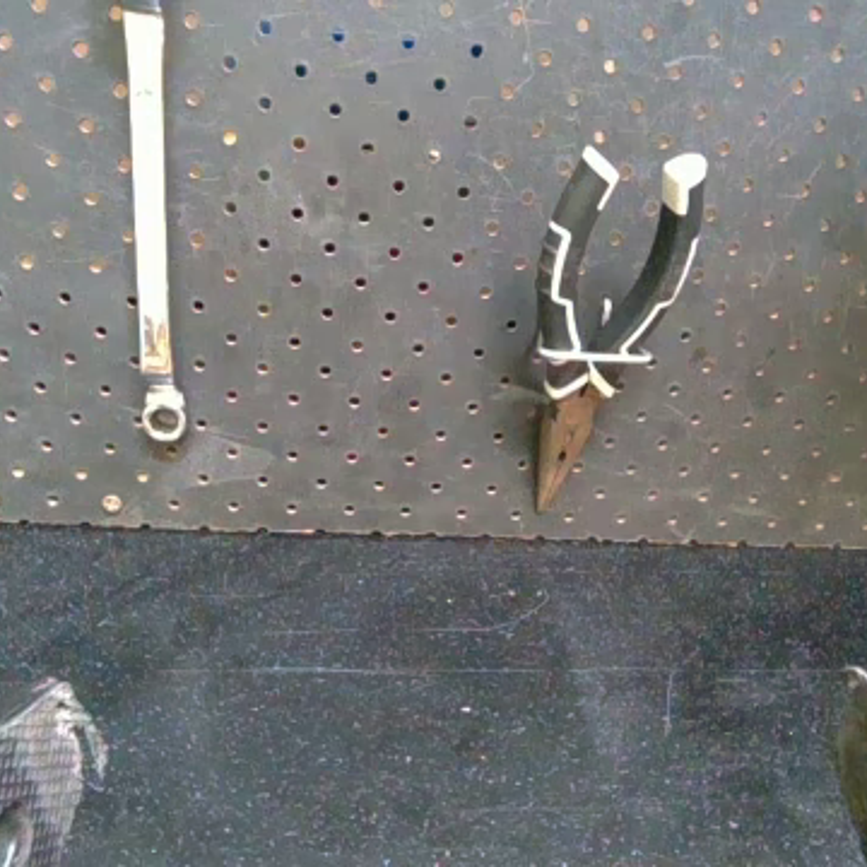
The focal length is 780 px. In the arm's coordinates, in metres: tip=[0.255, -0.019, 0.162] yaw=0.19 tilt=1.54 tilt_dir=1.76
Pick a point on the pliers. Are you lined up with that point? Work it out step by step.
Pliers: pixel (567, 437)
Going straight down, the gripper lands: below the image
Offset right in the image ≈ 0.052 m
Offset up in the image ≈ 0.237 m
Image right, in the arm's axes = (cos(yaw), sin(yaw)) = (cos(0.19), sin(0.19)) = (0.982, 0.189)
Image up, in the arm's axes = (-sin(yaw), cos(yaw)) = (-0.189, 0.982)
Move = offset right × image right + offset up × image up = 0.052 × (0.982, 0.189) + 0.237 × (-0.189, 0.982) = (0.006, 0.243) m
Target = tip + move = (0.255, -0.019) + (0.006, 0.243) = (0.261, 0.224) m
Length of the move = √(0.006² + 0.243²) = 0.243 m
Lined up (within 0.02 m)? 0.243 ≥ 0.02, so no
